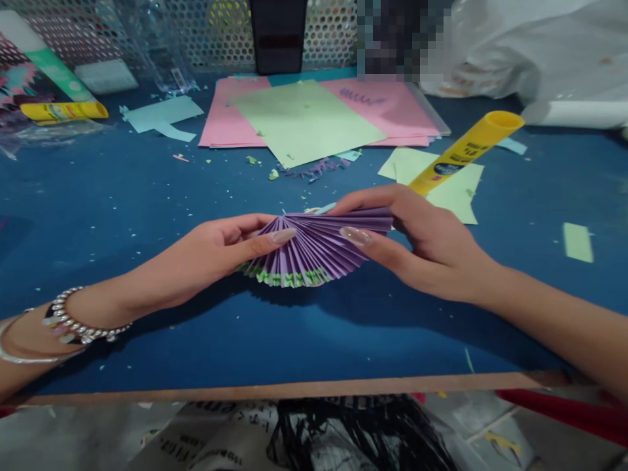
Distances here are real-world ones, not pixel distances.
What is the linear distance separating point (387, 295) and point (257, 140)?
0.282 m

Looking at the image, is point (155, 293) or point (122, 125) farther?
point (122, 125)

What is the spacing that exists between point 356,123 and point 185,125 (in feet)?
0.802

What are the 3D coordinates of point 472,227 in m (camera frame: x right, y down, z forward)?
(0.160, -0.011, 0.245)

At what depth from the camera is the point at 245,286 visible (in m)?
0.177

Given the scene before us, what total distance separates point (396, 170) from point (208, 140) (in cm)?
24.5

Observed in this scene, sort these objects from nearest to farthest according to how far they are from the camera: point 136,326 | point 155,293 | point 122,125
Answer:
1. point 155,293
2. point 136,326
3. point 122,125

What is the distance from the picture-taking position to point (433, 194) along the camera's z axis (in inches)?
10.16

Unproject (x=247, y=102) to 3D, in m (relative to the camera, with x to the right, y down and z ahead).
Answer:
(-0.102, -0.268, 0.298)

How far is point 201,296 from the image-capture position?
0.546 ft

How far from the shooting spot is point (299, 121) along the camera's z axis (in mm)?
287

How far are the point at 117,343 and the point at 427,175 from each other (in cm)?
34.3

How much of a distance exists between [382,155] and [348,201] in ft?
0.645

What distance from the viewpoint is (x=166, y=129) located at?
0.253 m

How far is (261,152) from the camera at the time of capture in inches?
10.17

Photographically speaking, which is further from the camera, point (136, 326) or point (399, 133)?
point (399, 133)

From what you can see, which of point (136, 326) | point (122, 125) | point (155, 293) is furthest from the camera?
point (122, 125)

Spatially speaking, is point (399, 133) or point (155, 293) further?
point (399, 133)

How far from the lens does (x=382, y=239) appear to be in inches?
5.04

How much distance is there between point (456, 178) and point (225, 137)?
0.296 meters

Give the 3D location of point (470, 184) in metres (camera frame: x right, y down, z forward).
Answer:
(0.176, -0.078, 0.272)

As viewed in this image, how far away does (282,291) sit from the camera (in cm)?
18.1

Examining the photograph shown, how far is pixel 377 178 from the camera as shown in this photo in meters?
0.260
